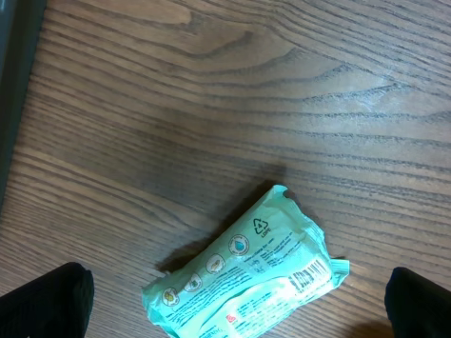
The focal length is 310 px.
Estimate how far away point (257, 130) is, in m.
0.20
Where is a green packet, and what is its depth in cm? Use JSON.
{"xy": [264, 269], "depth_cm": 19.3}
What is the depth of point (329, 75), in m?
0.19
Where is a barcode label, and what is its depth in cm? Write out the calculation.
Location: (313, 276)
Edges: (295, 286), (326, 267)
Apparent size = √((326 - 295)² + (286 - 267)²) = 36 px
True size ≈ 2.3 cm
Distance = focal length × true size / apparent size = 310 × 2.3 / 36 = 19.8 cm
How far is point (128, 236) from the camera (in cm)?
22.6
